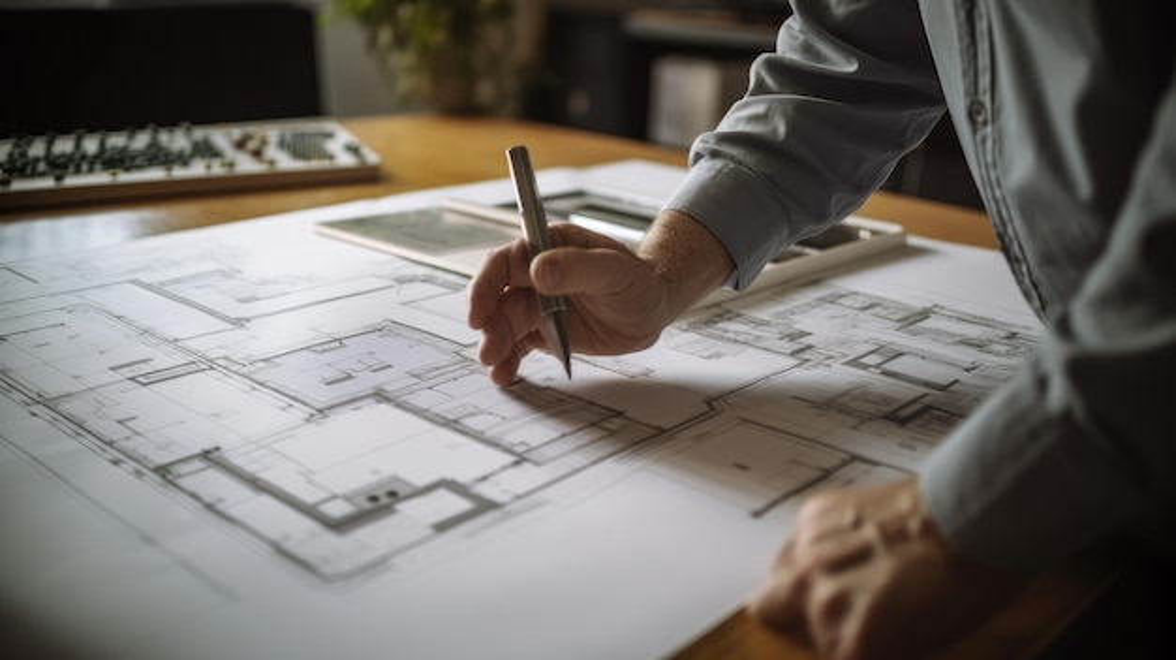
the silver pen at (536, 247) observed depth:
84 centimeters.
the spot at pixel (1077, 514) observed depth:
63 centimeters.
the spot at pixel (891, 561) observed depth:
62 centimeters.
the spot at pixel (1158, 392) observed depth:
61 centimeters.
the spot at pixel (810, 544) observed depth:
64 centimeters.
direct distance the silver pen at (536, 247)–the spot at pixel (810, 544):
27 centimeters.
